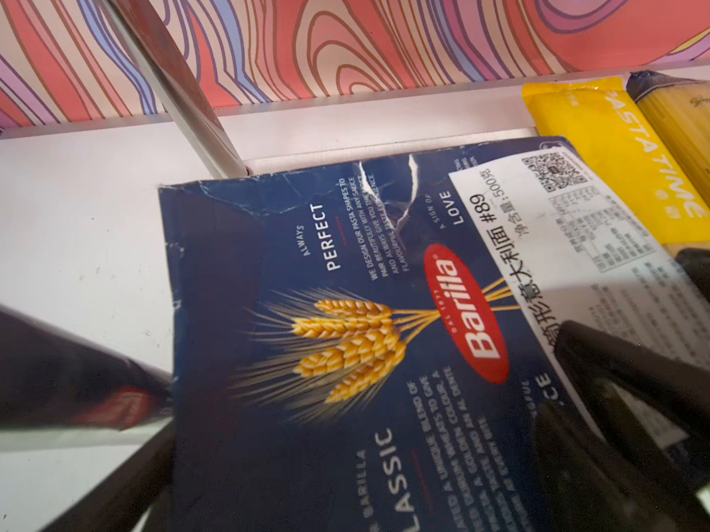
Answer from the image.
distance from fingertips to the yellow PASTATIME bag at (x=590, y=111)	0.275 meters
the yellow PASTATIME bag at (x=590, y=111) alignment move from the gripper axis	right: 0.174 meters, up: 0.056 meters
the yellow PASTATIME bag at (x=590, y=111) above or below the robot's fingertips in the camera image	above
